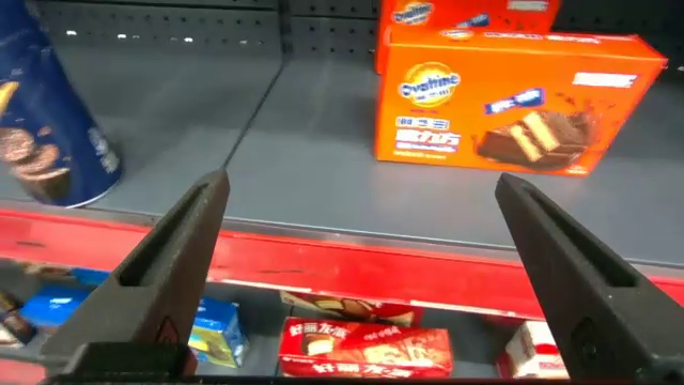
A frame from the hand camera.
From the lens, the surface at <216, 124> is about 35 centimeters away.
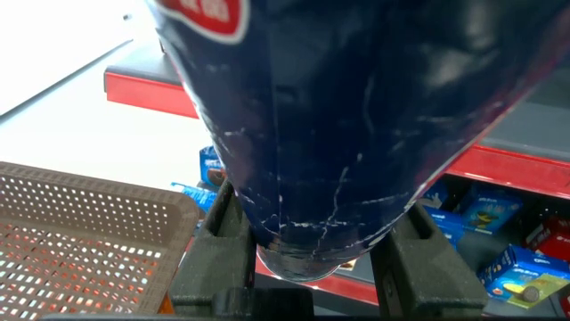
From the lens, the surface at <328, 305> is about 69 centimeters away.
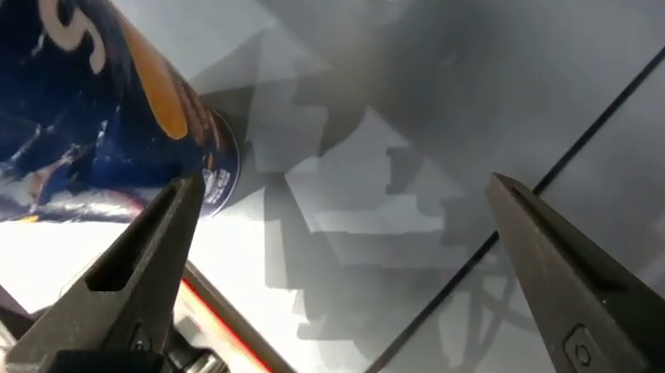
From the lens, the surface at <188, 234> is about 11 centimeters away.
